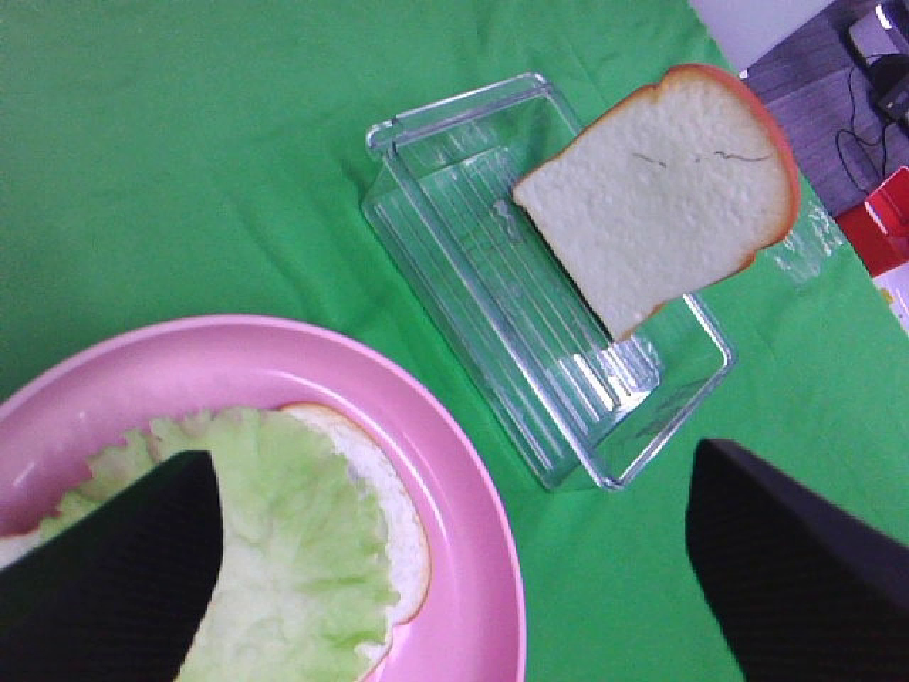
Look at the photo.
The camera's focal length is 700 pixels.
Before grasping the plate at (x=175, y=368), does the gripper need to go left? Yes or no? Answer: Yes.
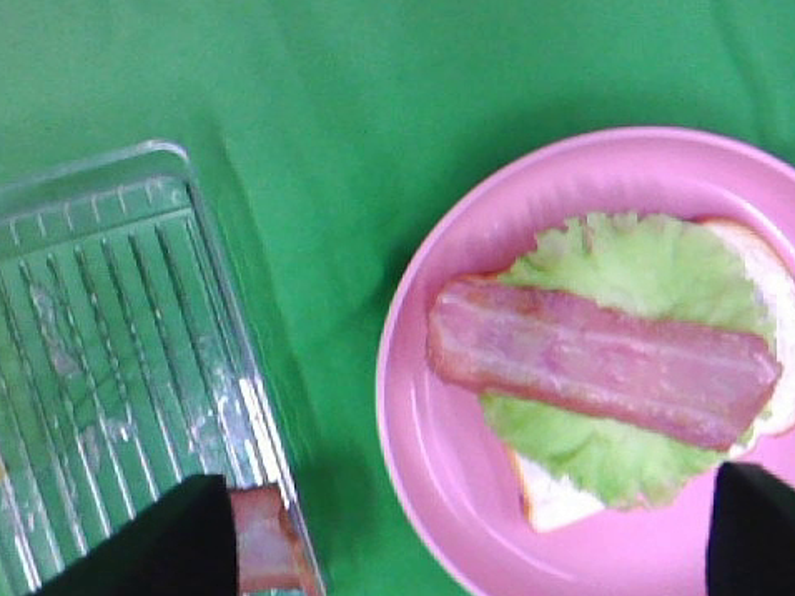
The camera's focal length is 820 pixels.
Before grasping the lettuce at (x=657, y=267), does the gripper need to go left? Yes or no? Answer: No.
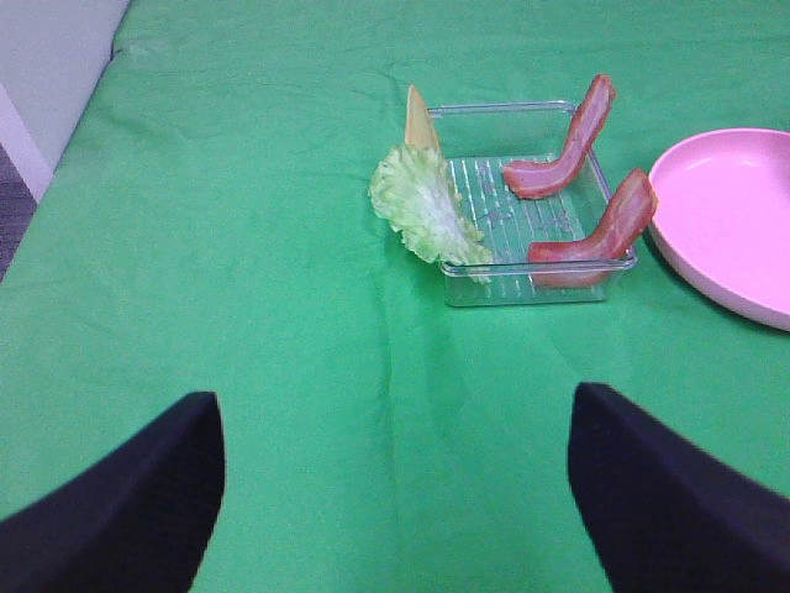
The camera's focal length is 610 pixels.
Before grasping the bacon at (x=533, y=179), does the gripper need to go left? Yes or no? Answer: No.
